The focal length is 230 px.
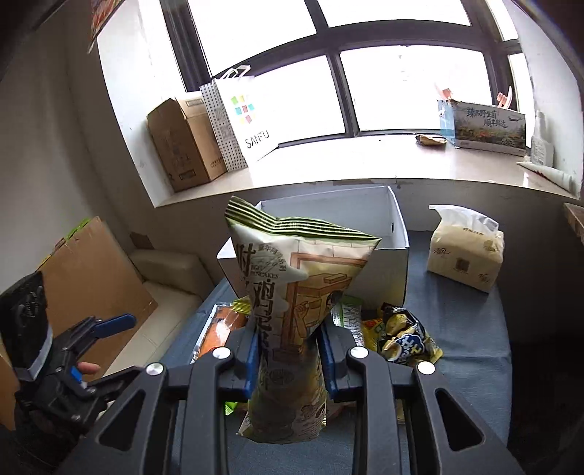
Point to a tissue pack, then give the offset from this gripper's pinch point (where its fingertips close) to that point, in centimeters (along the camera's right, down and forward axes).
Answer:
(464,252), offset (27.6, -3.7, 14.4)

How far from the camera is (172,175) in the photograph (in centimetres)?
85.5

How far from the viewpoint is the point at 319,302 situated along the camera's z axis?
8.8 centimetres

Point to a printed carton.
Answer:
[485, 124]

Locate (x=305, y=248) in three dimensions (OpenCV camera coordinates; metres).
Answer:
(0.007, -0.002, 0.087)

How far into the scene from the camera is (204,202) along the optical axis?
2.239 feet

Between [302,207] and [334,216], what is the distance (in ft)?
0.230

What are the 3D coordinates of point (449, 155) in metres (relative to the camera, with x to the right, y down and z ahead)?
(0.447, -0.269, 0.458)

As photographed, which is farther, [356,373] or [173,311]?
[173,311]

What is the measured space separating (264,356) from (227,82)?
96.6 centimetres

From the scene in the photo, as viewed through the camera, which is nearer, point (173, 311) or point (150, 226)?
point (173, 311)

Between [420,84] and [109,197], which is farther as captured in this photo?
[109,197]

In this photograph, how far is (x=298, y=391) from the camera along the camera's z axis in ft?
0.316

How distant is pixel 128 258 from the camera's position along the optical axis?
1118 millimetres

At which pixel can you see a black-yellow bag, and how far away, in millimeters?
(405, 340), 204 millimeters

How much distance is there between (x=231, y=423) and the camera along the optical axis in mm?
234

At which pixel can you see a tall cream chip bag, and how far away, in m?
(296,278), 0.086 m

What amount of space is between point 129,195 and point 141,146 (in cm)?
27.3

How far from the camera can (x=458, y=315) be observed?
10.26 inches

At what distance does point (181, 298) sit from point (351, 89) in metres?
1.183

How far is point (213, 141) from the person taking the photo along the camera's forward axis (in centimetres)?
79.7
